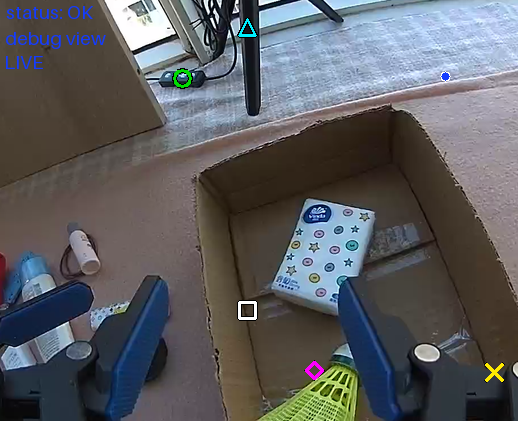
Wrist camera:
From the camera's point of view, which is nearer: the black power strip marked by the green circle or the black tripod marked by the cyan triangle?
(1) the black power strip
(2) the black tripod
(2) the black tripod
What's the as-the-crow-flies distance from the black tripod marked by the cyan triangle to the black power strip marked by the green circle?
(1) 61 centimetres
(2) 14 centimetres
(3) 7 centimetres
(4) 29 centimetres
(2) 14 centimetres
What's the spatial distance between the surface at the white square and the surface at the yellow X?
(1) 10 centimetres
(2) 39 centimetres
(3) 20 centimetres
(3) 20 centimetres
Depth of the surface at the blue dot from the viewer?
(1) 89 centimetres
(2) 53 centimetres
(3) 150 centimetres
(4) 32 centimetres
(4) 32 centimetres
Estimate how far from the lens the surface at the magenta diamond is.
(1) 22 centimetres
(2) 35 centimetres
(1) 22 centimetres
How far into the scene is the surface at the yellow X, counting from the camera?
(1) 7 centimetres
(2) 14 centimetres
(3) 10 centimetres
(1) 7 centimetres
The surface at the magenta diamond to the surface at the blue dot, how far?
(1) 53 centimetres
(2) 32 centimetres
(2) 32 centimetres
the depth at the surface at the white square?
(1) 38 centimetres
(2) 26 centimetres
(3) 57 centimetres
(2) 26 centimetres
